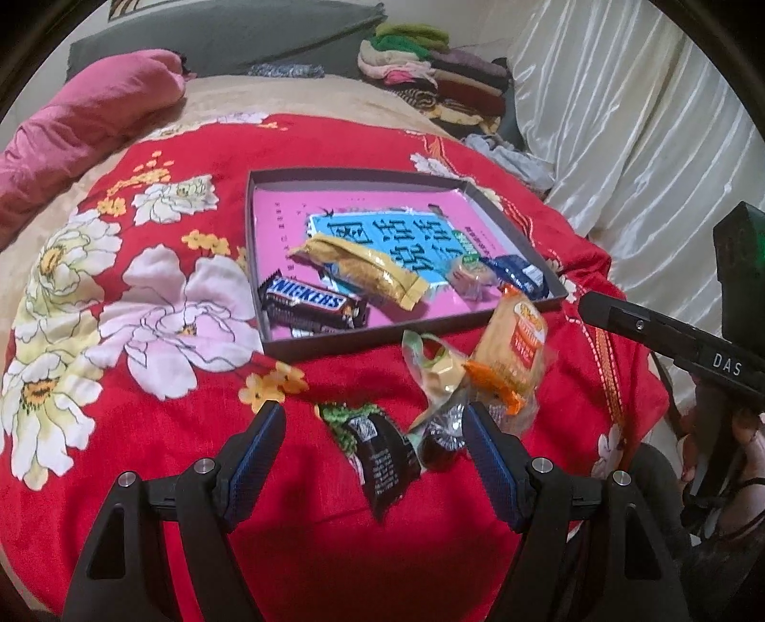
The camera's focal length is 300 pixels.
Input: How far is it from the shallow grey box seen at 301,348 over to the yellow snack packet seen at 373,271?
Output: approximately 79mm
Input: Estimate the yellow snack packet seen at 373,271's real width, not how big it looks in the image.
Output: approximately 30mm
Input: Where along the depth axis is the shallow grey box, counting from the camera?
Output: approximately 167mm
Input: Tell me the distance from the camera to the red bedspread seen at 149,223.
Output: approximately 201mm
